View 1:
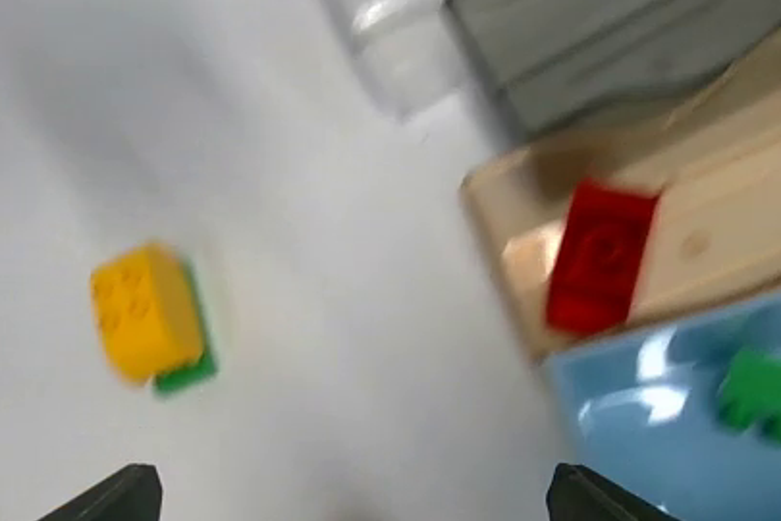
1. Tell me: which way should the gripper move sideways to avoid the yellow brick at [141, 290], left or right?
Right
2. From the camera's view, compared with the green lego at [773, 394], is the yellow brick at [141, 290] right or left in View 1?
Left
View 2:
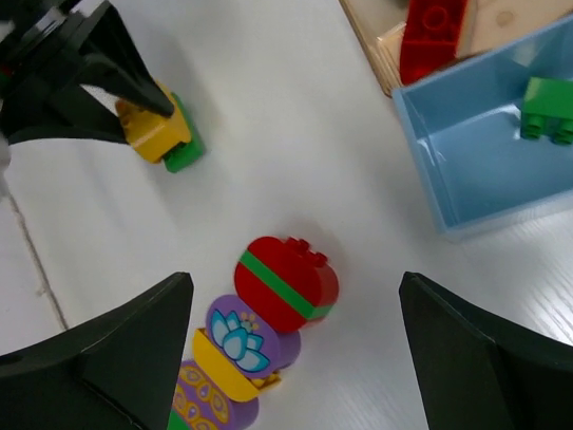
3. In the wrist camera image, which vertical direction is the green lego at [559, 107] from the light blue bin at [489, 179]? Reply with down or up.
Up
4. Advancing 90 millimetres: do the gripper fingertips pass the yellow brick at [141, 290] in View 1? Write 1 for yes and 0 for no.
0
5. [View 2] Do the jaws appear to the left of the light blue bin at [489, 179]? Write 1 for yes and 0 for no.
1
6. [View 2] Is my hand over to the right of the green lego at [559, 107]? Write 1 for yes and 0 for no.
0
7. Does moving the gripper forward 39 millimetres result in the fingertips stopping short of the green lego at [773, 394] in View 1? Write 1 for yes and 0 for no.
1
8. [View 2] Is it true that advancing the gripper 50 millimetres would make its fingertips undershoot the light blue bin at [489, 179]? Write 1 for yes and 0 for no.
1
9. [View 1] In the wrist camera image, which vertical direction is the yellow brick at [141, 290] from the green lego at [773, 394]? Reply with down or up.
Up
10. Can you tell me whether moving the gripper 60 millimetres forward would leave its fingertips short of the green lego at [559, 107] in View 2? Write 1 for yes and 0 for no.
1
